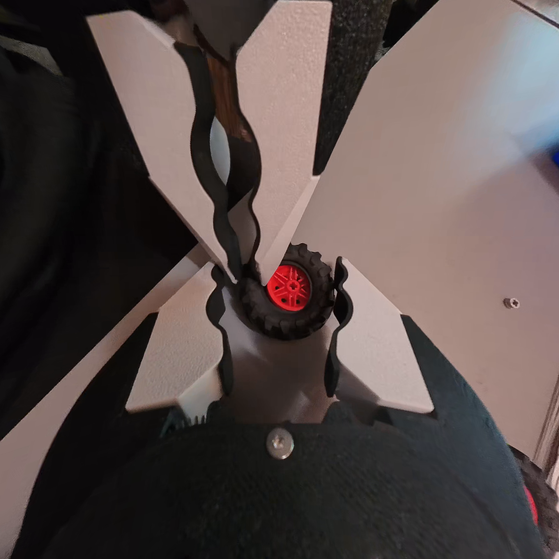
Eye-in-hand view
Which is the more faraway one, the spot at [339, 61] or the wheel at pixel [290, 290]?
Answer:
The wheel at pixel [290, 290].
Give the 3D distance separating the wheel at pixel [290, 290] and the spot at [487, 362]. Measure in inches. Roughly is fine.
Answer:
6 in.
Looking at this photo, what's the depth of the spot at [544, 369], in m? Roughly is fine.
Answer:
0.16 m.
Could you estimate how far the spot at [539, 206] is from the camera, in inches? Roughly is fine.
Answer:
8 in.
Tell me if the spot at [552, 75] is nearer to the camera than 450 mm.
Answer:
Yes.
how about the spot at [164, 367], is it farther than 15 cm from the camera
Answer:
No.
